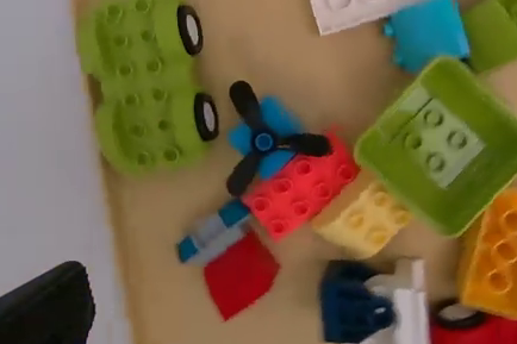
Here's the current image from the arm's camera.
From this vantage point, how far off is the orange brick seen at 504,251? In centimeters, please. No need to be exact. 24 centimeters.
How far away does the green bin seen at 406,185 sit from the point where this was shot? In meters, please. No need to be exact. 0.23 meters.
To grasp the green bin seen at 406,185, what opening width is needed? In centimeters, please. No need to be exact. 7 centimeters.
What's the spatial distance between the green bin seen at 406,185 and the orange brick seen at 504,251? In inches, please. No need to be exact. 3 inches.
